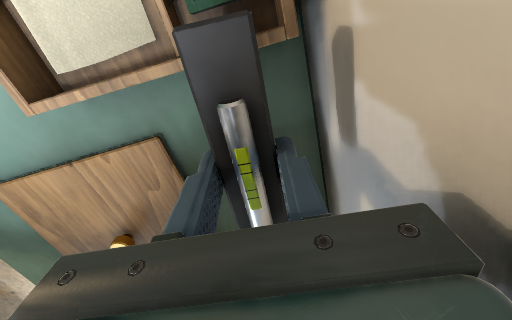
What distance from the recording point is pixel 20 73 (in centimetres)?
18.5

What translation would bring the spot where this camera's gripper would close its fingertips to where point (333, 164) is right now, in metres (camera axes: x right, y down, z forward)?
(0.088, 0.008, 0.092)

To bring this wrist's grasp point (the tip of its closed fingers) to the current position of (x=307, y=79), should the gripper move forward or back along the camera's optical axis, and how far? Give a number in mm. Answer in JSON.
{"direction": "forward", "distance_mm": 75}

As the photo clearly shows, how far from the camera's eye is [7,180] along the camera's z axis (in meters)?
0.285

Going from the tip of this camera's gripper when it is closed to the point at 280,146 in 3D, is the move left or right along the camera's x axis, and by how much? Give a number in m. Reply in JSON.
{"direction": "right", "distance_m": 0.019}

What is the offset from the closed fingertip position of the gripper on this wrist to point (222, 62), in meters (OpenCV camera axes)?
(-0.011, -0.042, -0.049)

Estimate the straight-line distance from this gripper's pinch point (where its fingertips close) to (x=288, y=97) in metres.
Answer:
0.111

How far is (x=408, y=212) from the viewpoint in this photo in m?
0.060

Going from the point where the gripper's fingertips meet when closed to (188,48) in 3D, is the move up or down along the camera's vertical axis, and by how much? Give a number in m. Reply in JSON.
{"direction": "up", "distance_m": 0.047}

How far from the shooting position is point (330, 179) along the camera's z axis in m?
0.283

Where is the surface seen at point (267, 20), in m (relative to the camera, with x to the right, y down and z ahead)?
(0.010, -0.119, 0.194)

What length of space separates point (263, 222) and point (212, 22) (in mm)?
112

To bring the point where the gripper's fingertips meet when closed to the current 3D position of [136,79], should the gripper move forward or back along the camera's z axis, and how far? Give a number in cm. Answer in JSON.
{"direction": "forward", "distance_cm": 2.3}

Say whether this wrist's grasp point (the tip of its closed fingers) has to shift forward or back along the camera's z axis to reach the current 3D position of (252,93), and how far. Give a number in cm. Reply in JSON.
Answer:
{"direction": "back", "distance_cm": 4.2}

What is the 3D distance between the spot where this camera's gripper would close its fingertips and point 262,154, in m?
0.026

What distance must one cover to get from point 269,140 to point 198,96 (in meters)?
0.043

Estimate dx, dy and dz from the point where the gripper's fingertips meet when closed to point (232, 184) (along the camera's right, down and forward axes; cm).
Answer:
(-1.0, 1.8, -1.4)

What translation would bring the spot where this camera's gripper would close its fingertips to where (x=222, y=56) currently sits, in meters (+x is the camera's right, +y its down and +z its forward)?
(-0.011, -0.044, -0.050)

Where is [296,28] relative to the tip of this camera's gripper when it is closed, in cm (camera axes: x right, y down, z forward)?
(3.3, -9.0, 0.7)

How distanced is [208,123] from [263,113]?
29 mm
